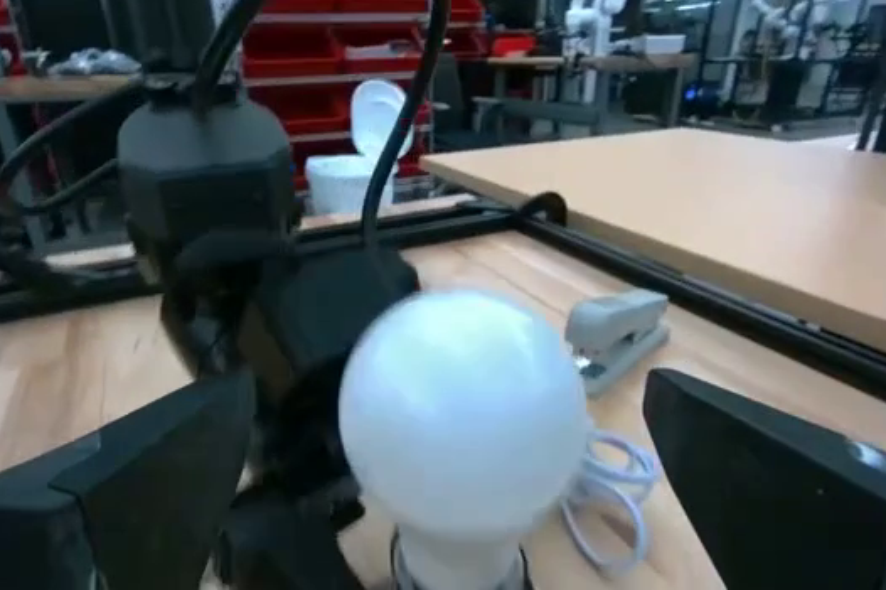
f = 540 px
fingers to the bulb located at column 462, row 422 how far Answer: 17 mm.
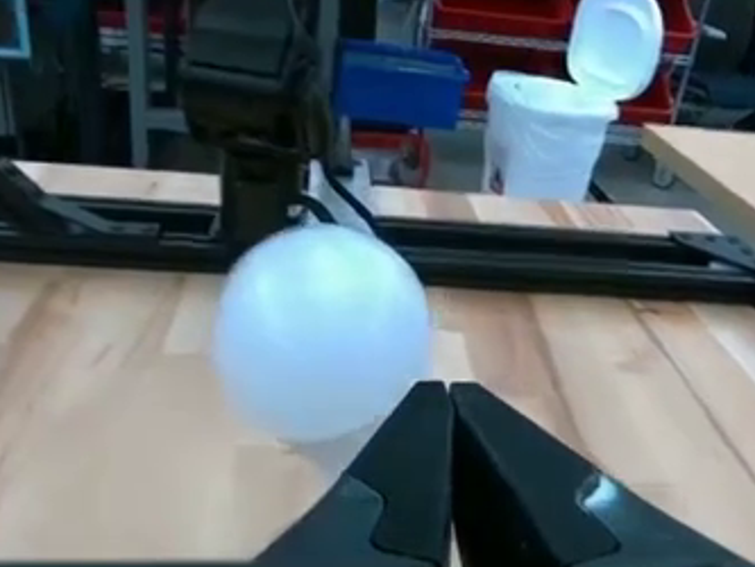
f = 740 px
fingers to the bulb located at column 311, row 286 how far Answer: 84 mm.
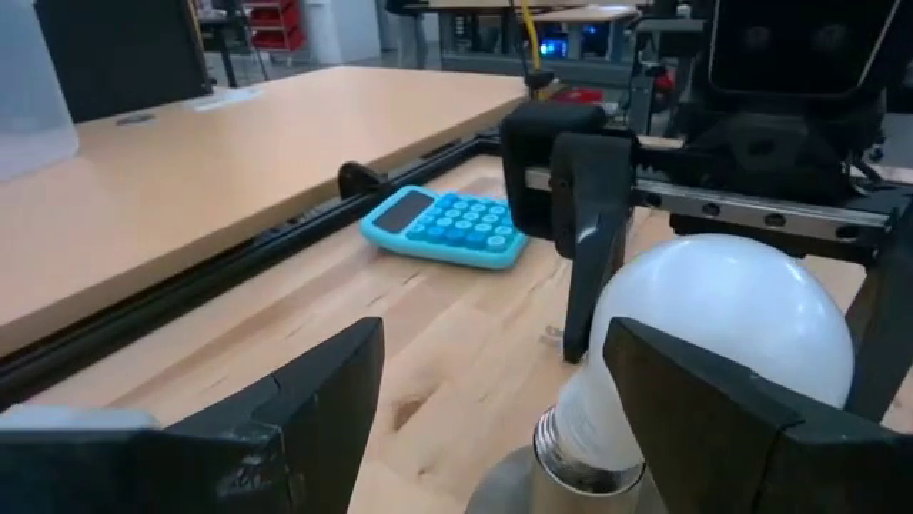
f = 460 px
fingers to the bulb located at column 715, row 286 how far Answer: 52 mm.
